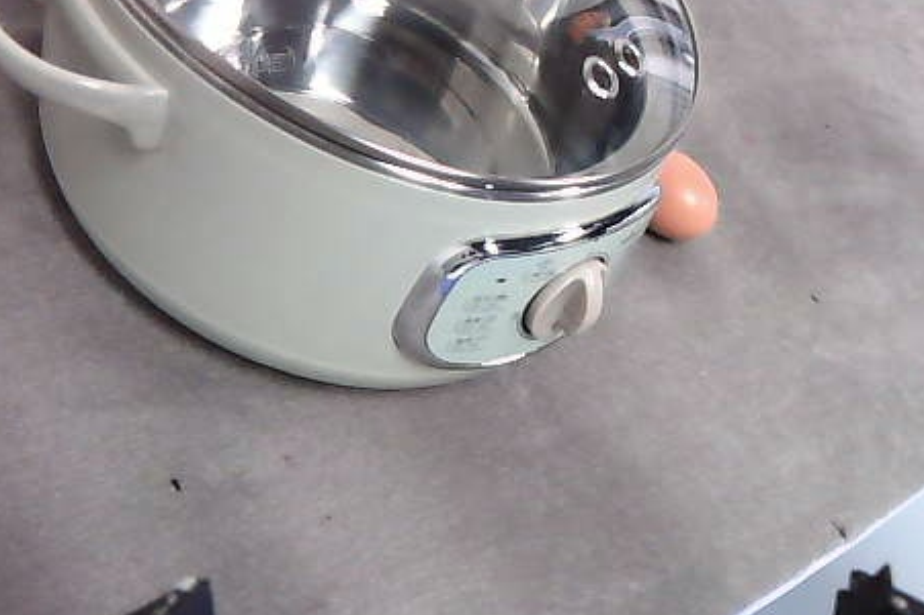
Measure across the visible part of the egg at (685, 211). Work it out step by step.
True size ~ 4.6 cm
Edge pixels: (680, 241), (695, 162)
Size in pixels = sqrt((695 - 680)**2 + (241 - 162)**2) = 80 px
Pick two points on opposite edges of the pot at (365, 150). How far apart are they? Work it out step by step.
True size ~ 22.8 cm
Edge pixels: (50, 156), (662, 156)
Size in pixels = 662 - 50 = 612 px
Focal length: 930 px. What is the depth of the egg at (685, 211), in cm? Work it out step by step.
Distance from the camera = focal length * true size / size in pixels = 930 * 4.6 / 80 = 53.5 cm
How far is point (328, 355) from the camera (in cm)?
35.6
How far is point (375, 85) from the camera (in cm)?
46.9
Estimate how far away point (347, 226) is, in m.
0.300
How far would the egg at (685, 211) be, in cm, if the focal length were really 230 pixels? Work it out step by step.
Distance from the camera = focal length * true size / size in pixels = 230 * 4.6 / 80 = 13.2 cm
